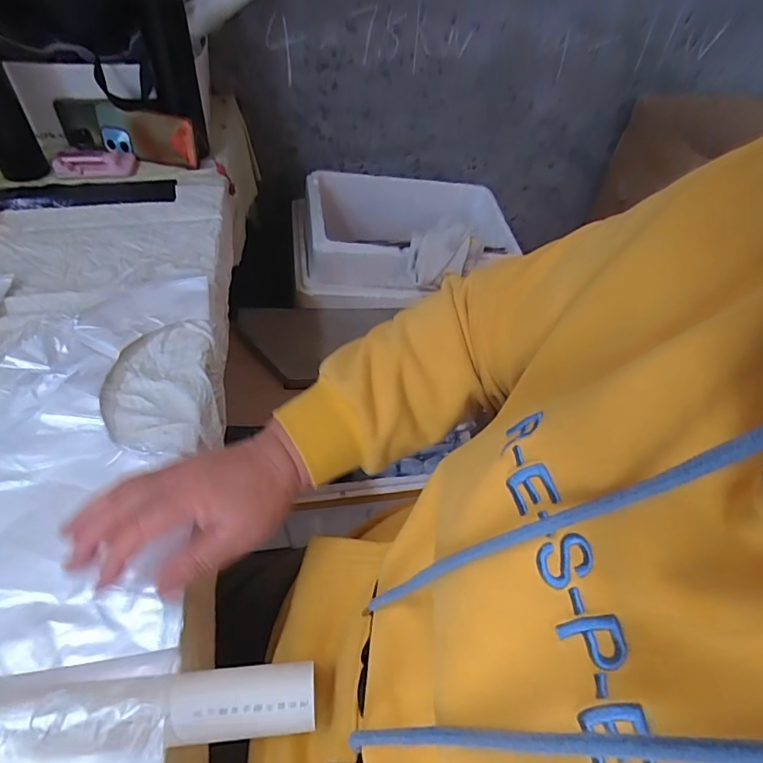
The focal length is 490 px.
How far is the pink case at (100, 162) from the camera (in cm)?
74.0
